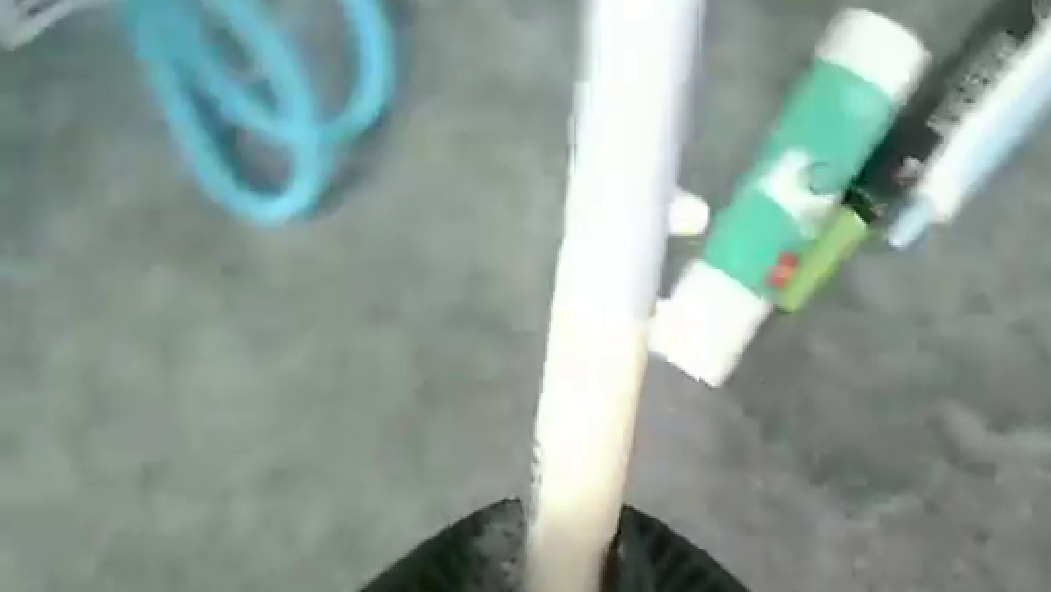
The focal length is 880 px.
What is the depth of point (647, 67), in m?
0.099
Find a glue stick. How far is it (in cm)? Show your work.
Pixel: (841, 110)
Opposite edges: (679, 368), (892, 24)
Size in pixels = √((892 - 679)² + (368 - 24)²) = 405 px
Real size ≈ 8.4 cm
Depth = focal length · real size / size in pixels = 880 · 8.4 / 405 = 18.3 cm
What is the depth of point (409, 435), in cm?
20.5
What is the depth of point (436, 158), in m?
0.191
